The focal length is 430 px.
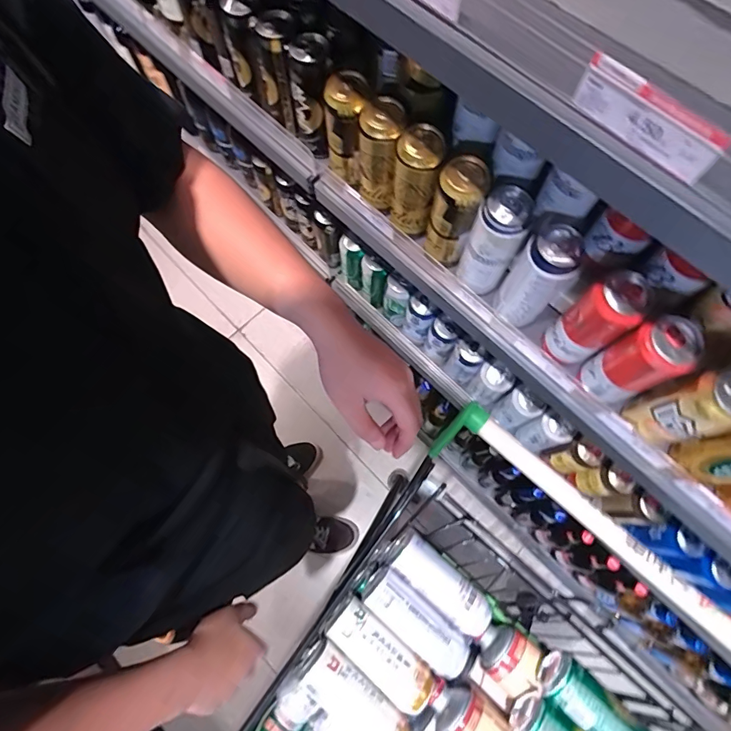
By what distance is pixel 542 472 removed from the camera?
1.745 ft

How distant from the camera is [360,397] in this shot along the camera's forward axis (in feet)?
1.34

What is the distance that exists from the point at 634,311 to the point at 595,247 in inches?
4.12

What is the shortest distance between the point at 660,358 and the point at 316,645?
612 millimetres

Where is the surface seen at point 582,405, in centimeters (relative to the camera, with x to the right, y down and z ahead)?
(30.4, 5.5, 60.2)

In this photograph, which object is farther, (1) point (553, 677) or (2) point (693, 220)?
(1) point (553, 677)

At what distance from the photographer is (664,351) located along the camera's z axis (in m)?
0.46

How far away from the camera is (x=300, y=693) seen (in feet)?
2.08

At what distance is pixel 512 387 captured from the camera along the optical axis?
81.4cm

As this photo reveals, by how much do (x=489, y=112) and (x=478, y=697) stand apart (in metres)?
0.72

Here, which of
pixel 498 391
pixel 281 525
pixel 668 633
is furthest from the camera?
pixel 668 633

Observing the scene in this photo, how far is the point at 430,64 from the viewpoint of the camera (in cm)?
37.1

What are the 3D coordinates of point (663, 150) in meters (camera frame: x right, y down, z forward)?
(0.202, -0.145, 0.292)

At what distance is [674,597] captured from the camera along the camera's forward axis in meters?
0.49

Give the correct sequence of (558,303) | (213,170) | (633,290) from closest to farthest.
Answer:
(213,170) → (633,290) → (558,303)

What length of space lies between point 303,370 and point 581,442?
103.0 cm

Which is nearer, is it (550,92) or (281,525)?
(550,92)

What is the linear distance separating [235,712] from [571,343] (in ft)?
4.84

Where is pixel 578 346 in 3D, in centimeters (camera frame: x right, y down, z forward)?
(28.0, -2.5, 56.5)

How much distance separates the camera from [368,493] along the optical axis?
4.744ft

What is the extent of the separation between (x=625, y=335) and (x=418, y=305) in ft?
1.37

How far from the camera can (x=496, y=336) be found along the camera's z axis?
64.4 cm

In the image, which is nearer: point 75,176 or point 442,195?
point 75,176
